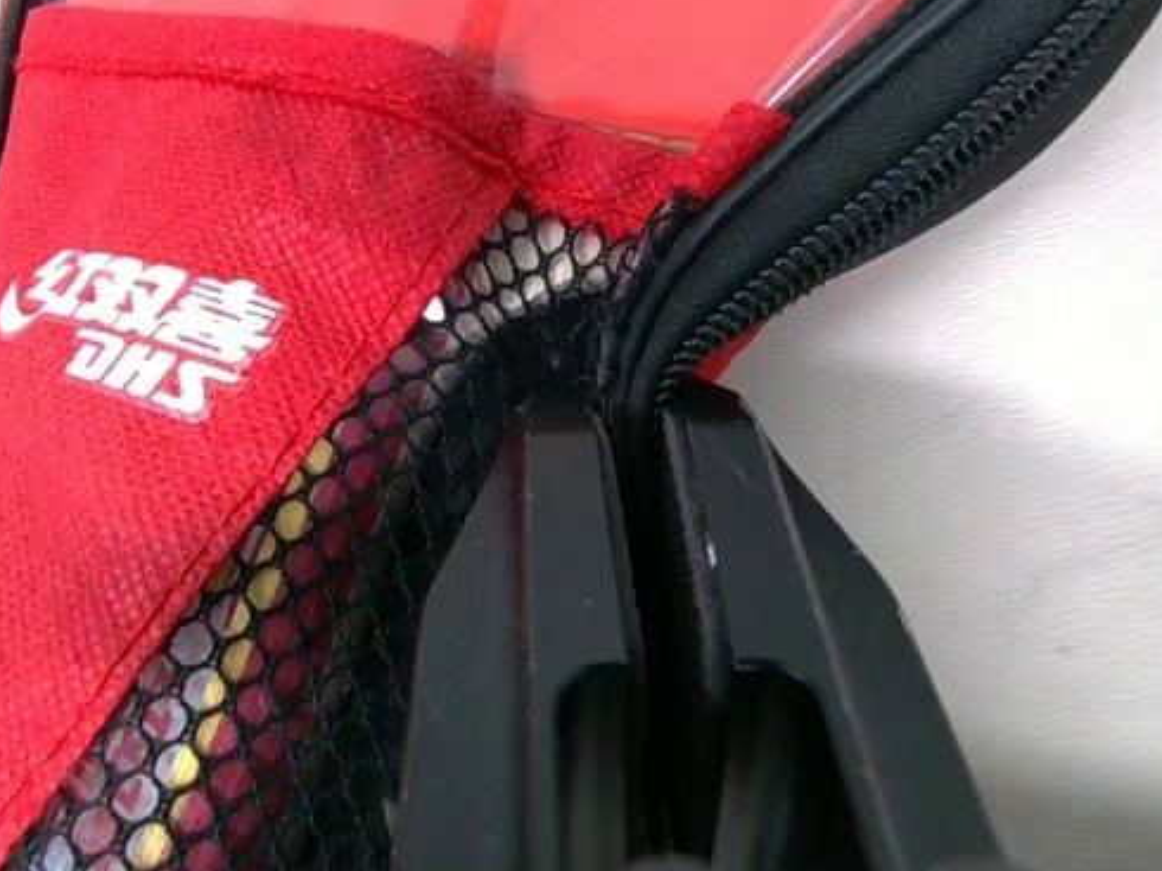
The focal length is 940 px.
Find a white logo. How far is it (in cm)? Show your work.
Location: (164, 333)
Endpoints: (109, 389), (157, 265)
Size in the image = √((157 - 109)² + (389 - 265)²) = 133 px
Real size ≈ 1.5 cm
Depth = focal length · real size / size in the image = 940 · 1.5 / 133 = 10.6 cm
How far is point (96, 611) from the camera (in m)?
0.087
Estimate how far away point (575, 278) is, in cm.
9.4
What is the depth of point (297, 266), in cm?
9.6
